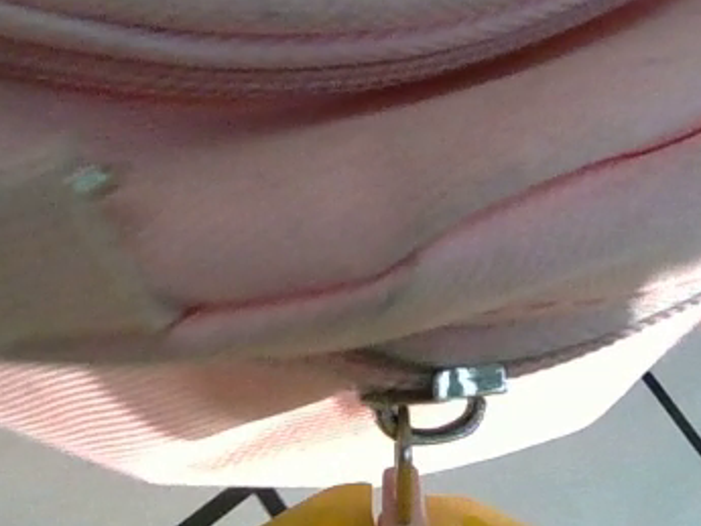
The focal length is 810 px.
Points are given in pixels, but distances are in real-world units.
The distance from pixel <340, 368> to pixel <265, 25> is 0.033m.
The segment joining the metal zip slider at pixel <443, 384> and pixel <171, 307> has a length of 0.027m.
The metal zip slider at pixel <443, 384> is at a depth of 0.077m.
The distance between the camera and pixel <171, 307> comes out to 0.068m.
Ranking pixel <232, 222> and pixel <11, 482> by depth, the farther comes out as pixel <11, 482>.
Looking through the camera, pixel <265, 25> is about 0.074m away.
